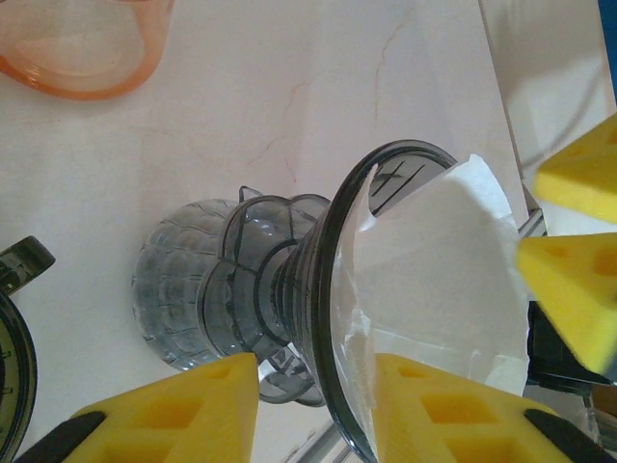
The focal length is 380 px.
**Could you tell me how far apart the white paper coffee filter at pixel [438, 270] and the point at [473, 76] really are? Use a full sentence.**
The real-world distance between the white paper coffee filter at pixel [438, 270] and the point at [473, 76] is approximately 18.9 inches.

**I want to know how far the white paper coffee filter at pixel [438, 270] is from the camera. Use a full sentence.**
The camera sees the white paper coffee filter at pixel [438, 270] at a depth of 5.9 inches.

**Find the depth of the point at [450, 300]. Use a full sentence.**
Looking through the camera, the point at [450, 300] is about 5.9 inches away.

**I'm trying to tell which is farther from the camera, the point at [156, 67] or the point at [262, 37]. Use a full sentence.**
In this photo, of the point at [156, 67] and the point at [262, 37], the more distant one is the point at [262, 37].

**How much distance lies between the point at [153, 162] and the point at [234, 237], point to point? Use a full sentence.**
The vector from the point at [153, 162] to the point at [234, 237] has a length of 4.4 inches.

